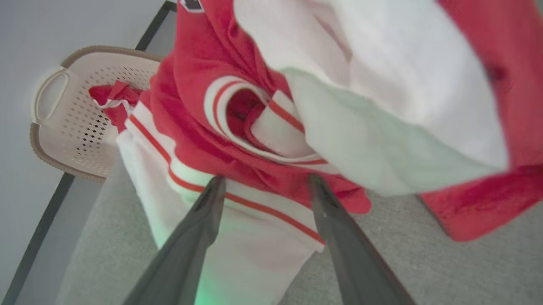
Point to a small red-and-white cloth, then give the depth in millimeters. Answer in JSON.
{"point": [112, 99], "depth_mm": 424}
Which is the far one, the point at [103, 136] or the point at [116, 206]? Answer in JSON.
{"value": "point at [103, 136]"}
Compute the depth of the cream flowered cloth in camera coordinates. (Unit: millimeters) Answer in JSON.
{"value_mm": null}
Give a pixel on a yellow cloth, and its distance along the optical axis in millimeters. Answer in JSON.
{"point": null, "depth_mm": null}
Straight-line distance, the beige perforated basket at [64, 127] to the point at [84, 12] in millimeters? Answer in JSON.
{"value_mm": 226}
